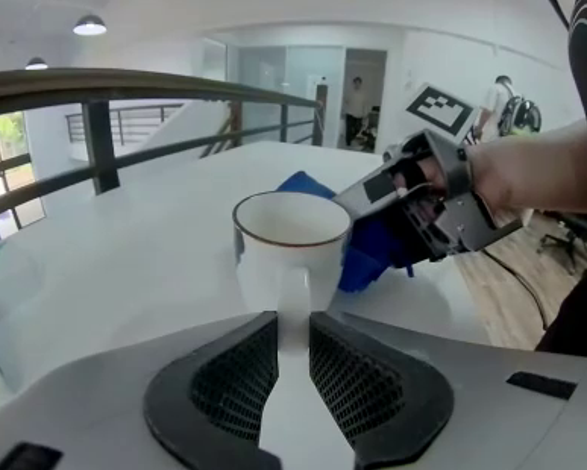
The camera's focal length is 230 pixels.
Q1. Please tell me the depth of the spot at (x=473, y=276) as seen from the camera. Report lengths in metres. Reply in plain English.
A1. Roughly 1.46 meters from the viewpoint.

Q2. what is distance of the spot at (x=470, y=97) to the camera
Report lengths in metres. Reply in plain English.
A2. The spot at (x=470, y=97) sits about 2.37 meters away.

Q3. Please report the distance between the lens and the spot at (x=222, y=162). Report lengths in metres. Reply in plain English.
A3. It's roughly 0.66 meters from the lens.

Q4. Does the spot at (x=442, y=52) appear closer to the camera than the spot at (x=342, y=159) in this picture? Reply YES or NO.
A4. NO.

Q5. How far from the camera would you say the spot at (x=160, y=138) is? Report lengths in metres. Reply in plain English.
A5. About 2.15 meters from the camera.

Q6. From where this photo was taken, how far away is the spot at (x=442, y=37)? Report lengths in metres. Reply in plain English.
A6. Estimated at 2.12 meters.

